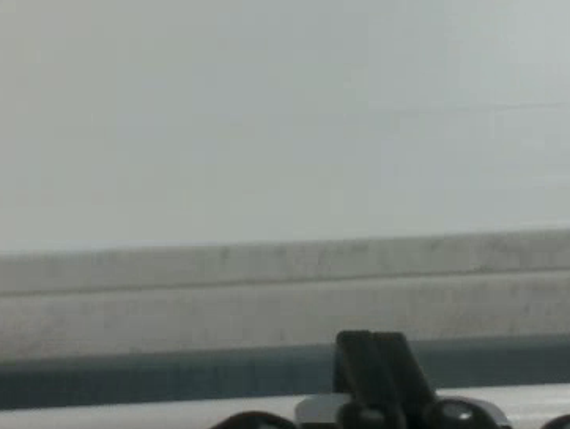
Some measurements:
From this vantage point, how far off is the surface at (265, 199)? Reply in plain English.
Close to 11.8 inches.
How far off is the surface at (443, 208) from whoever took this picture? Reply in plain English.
11.7 inches.
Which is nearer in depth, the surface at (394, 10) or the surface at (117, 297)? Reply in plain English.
It's the surface at (117, 297).
